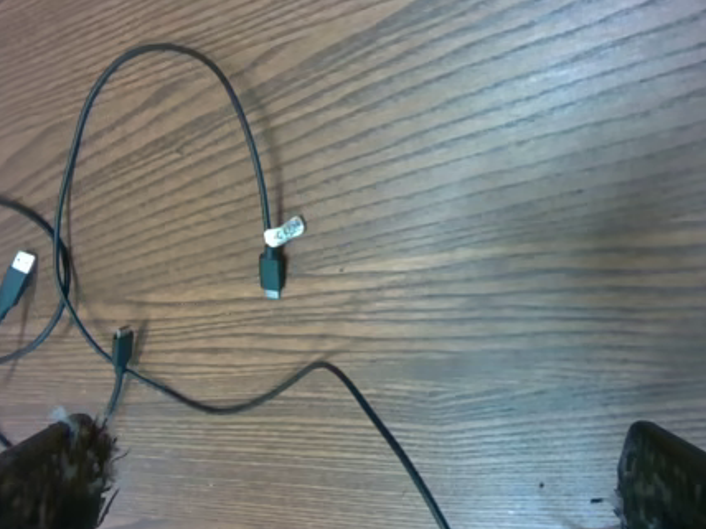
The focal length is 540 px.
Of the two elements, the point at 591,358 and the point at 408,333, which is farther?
the point at 408,333

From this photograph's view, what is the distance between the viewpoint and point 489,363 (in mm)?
266

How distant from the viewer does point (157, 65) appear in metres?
0.307

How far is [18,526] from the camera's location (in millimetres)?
72

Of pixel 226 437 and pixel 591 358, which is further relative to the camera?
pixel 226 437

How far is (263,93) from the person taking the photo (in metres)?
0.283

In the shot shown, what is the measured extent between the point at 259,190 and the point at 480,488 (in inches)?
7.88

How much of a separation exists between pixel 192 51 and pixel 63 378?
0.258 meters

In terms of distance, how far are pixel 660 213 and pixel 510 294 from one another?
7.4cm

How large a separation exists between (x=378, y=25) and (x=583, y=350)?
18.1cm

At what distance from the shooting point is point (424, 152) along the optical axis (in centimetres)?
25.6

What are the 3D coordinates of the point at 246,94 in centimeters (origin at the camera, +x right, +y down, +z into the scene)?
(-5.7, -9.2, 28.8)

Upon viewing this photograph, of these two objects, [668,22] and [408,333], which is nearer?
[668,22]

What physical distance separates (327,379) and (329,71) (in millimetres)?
167

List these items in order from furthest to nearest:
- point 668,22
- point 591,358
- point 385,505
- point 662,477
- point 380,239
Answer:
1. point 385,505
2. point 380,239
3. point 591,358
4. point 668,22
5. point 662,477

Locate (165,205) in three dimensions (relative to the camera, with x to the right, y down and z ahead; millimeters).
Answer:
(-113, -36, 326)

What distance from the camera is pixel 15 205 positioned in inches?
14.93

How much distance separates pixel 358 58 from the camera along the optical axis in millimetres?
259

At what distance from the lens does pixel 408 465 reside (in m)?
0.297

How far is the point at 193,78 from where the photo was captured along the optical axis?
0.298m

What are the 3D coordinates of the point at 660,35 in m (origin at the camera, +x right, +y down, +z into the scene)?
(0.124, -0.092, 0.207)

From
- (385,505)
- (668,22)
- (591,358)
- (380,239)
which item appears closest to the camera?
(668,22)

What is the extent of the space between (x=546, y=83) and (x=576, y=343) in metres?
0.119
